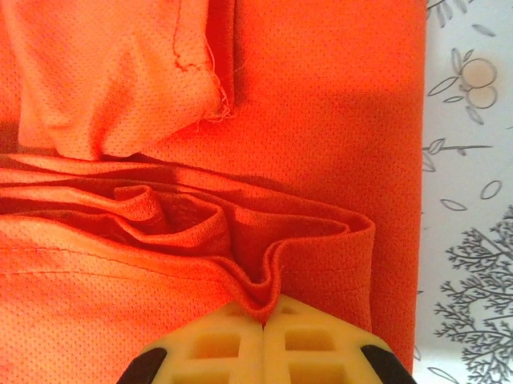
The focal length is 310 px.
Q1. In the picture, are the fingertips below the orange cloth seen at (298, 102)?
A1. yes

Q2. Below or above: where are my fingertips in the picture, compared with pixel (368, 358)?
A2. above

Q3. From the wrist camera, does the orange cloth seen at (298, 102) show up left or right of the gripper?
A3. right

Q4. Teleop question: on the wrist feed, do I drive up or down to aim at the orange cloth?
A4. up

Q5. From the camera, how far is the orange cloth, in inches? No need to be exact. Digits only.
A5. 4

